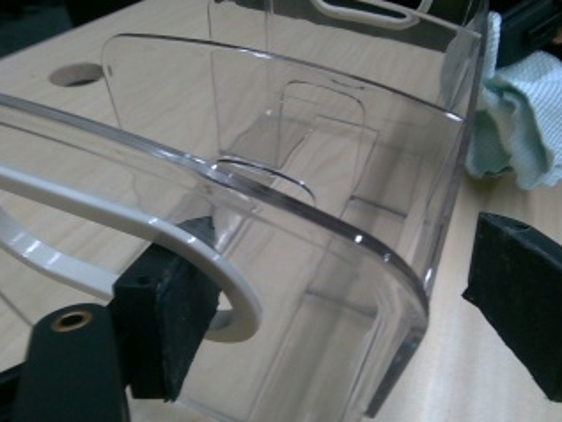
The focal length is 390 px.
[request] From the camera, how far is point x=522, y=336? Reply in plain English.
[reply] Its depth is about 8 cm.
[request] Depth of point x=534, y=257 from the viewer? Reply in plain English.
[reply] It's roughly 7 cm from the lens.
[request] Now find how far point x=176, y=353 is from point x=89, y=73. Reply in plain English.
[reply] 39 cm
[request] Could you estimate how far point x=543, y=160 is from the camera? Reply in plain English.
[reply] About 23 cm from the camera.
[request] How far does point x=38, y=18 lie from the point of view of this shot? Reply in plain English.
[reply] 219 cm from the camera.
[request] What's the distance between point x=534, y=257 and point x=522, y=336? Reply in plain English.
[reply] I get 2 cm.
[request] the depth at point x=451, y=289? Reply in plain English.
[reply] Approximately 22 cm.
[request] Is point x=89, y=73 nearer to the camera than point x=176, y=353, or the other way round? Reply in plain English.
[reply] Point x=176, y=353, I think.
